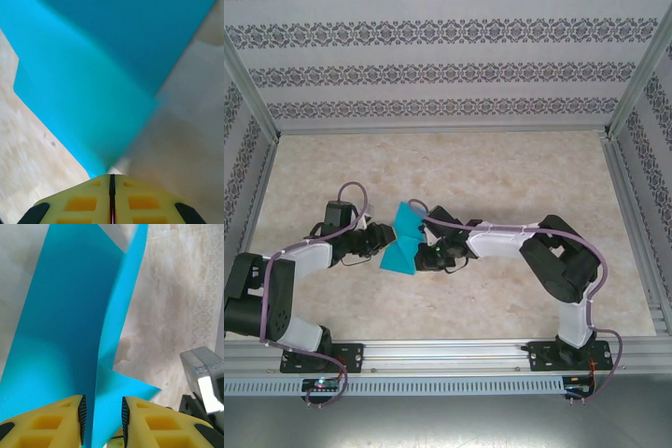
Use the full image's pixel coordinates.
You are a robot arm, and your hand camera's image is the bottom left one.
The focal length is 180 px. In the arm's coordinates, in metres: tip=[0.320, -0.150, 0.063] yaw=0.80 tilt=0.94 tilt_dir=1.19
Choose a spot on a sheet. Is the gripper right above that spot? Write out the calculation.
Sheet: at (68, 317)
Spot straight below the gripper: (47, 381)
Gap right in the image: about 0.019 m
Gap up in the image: about 0.044 m
Image right, in the arm's axes = (cos(yaw), sin(yaw)) = (cos(0.80), sin(0.80)) = (0.697, 0.717)
Image up, in the arm's axes = (-sin(yaw), cos(yaw)) = (-0.717, 0.697)
Move = gap right * image right + gap up * image up = 0.019 * (0.697, 0.717) + 0.044 * (-0.717, 0.697) = (-0.018, 0.044) m
New position = tip + move = (0.320, -0.150) + (-0.018, 0.044) = (0.302, -0.106) m
Distance to move = sqrt((-0.018)^2 + 0.044^2) = 0.048 m
Lined up (within 0.02 m)? 0.048 >= 0.02, so no
